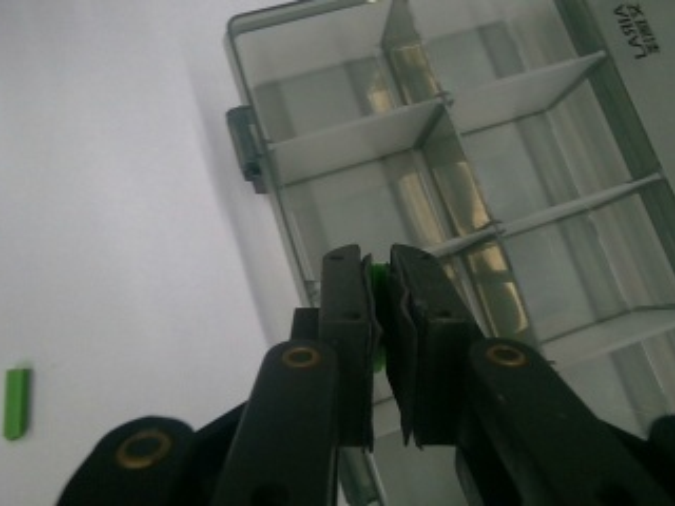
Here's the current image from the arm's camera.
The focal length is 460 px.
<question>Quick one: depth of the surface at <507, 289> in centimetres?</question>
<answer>15.6 centimetres</answer>
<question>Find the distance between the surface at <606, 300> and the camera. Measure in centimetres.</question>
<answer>19.2 centimetres</answer>
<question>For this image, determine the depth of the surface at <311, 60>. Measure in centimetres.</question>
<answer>19.4 centimetres</answer>
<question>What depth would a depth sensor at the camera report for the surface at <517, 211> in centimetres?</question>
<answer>19.7 centimetres</answer>
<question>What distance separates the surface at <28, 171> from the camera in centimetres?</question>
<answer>18.4 centimetres</answer>
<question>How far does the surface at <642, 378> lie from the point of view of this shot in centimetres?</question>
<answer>18.8 centimetres</answer>
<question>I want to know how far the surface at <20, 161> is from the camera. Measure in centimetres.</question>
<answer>18.5 centimetres</answer>
